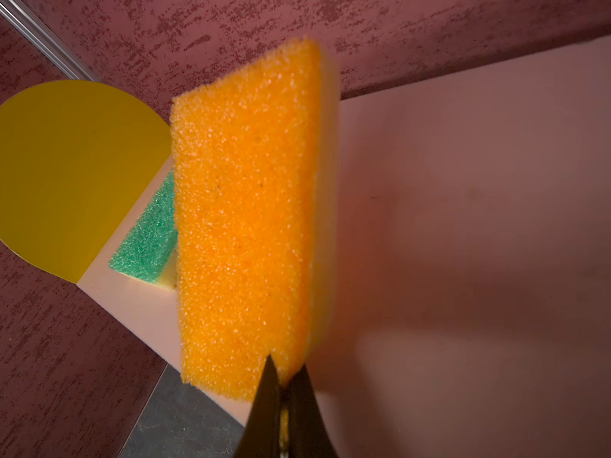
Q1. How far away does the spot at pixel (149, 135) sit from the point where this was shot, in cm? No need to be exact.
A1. 29 cm

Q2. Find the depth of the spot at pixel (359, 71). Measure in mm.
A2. 297 mm

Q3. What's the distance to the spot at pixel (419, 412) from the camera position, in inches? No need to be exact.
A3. 3 in

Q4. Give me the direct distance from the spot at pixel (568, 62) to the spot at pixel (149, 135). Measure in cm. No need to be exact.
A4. 35 cm

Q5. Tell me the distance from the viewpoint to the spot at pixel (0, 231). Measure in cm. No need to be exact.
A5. 20 cm

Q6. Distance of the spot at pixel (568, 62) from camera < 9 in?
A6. yes

